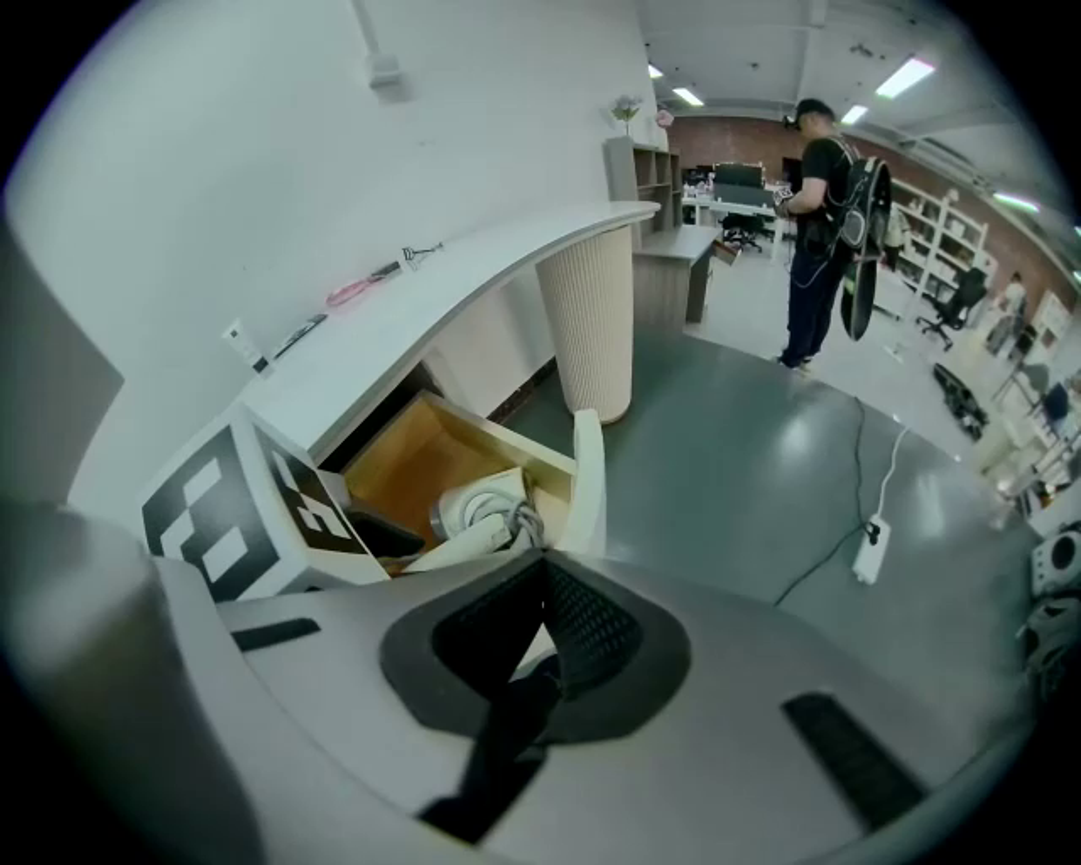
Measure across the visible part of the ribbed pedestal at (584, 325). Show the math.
Physical size ~ 24.9 cm
Endpoints: (549, 325), (632, 325)
Size in the image = 632 - 549 = 83 px
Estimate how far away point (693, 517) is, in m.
0.721
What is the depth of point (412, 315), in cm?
24.0
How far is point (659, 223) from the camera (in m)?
1.308
